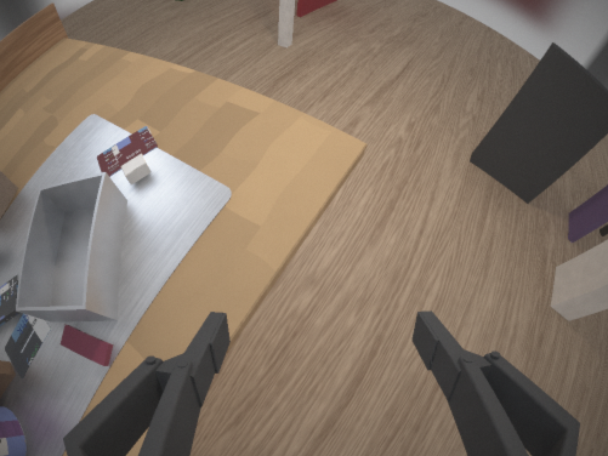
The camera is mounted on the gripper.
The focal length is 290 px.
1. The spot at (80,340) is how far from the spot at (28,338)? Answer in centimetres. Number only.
9.8
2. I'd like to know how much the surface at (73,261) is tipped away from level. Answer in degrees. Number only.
0
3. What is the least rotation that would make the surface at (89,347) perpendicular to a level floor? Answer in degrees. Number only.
90
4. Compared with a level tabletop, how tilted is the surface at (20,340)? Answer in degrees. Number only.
0
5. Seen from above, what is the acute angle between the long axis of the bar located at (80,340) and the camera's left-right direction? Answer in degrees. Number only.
11
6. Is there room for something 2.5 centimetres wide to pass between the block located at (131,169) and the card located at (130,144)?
No.
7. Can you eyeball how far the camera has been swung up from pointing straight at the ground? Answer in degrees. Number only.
26
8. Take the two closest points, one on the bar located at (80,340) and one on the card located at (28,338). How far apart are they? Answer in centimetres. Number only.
3.0
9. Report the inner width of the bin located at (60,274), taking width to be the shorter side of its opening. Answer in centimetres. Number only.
9.5
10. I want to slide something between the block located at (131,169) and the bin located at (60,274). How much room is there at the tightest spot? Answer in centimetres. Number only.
2.1
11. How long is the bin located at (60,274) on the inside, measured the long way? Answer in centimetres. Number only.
13.6
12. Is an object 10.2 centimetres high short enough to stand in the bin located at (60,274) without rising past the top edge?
No.
